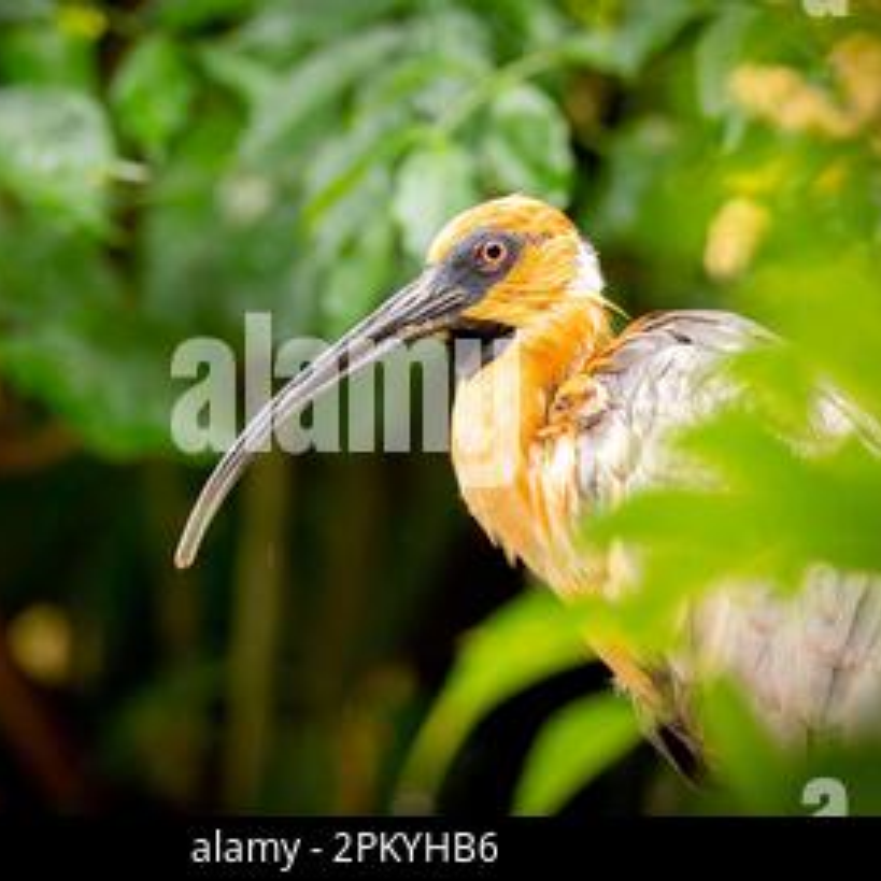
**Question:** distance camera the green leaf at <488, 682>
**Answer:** 119.6 cm

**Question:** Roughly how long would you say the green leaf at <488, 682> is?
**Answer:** 9.0 cm

